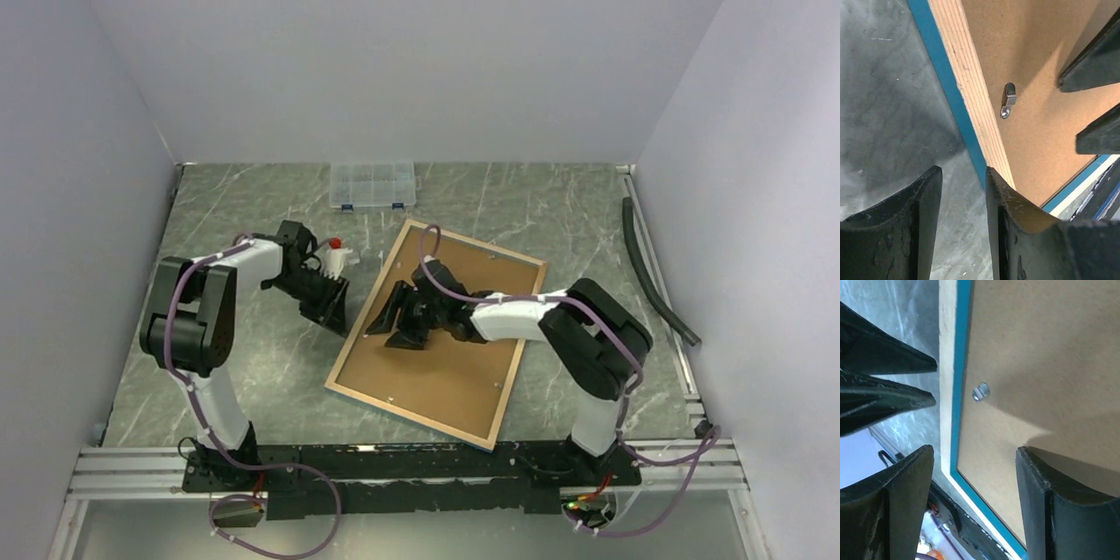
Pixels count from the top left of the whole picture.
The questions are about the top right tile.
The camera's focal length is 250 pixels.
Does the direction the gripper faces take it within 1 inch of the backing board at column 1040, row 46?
no

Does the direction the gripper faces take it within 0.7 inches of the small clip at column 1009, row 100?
no

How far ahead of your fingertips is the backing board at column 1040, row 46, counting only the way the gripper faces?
6.1 centimeters

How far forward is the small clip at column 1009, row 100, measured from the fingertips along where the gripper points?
3.3 centimeters

